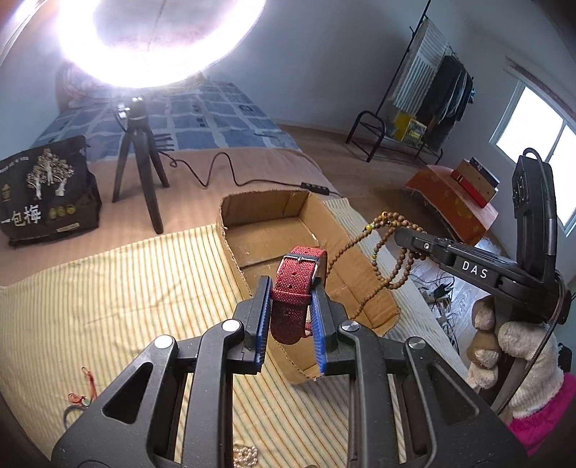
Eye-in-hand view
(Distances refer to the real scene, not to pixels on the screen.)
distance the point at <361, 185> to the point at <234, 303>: 1.31 metres.
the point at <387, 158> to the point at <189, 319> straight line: 2.34 metres.
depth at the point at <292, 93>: 1.58 metres.
